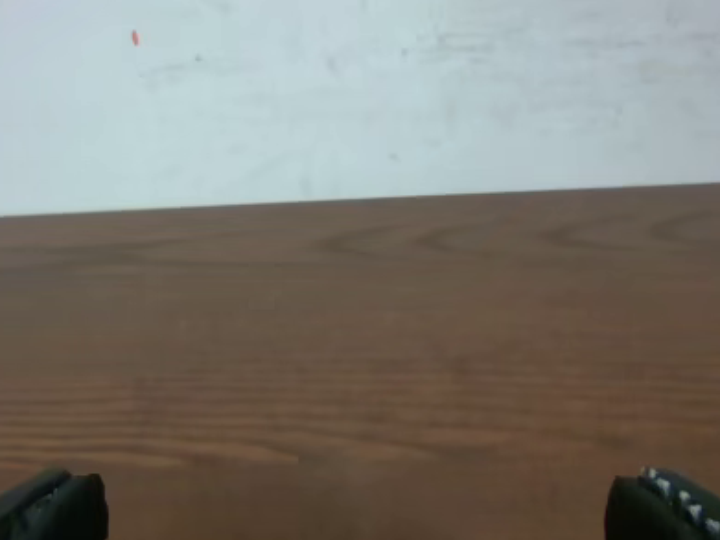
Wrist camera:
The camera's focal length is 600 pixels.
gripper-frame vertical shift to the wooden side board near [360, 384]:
down by 5.7 inches
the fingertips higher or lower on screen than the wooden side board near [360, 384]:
lower
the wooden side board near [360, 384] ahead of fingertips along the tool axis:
9.4 inches
